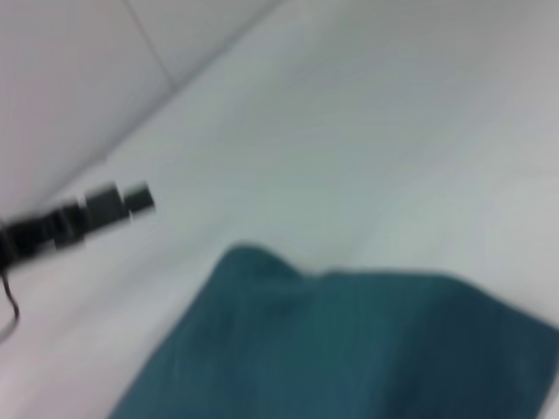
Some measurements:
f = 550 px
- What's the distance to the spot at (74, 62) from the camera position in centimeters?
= 91.1
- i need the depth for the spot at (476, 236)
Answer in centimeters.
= 38.2
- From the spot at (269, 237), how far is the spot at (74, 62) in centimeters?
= 59.3
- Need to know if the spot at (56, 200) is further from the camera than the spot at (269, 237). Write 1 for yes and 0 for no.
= 1
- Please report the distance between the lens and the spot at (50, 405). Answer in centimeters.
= 44.7
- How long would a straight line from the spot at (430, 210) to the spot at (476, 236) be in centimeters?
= 5.0
